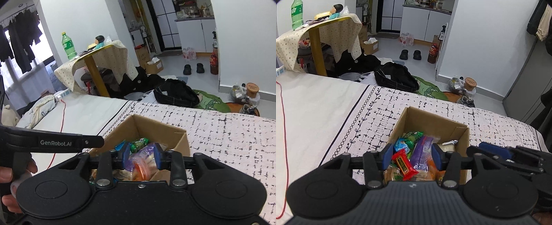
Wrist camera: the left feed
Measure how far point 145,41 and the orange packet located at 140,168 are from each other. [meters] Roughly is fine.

3.07 m.

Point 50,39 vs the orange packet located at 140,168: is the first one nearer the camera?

No.

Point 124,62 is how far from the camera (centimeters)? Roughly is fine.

98 cm.

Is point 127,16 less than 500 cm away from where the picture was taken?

Yes.

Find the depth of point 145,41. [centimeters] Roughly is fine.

270 cm.

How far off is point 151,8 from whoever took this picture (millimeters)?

2308 mm.

